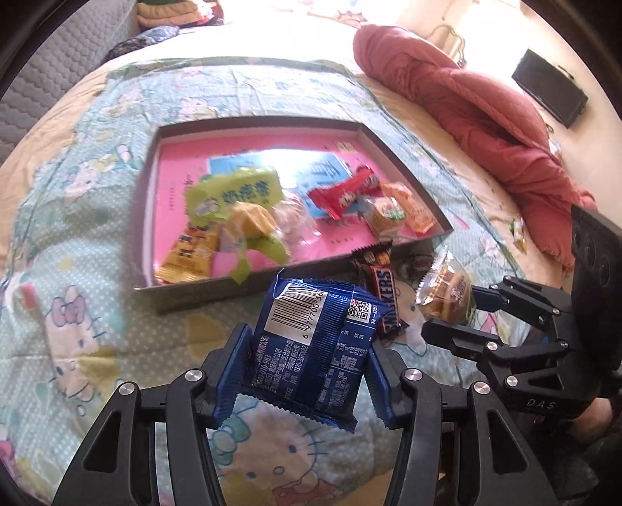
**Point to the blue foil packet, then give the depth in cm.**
319,343, 10 cm

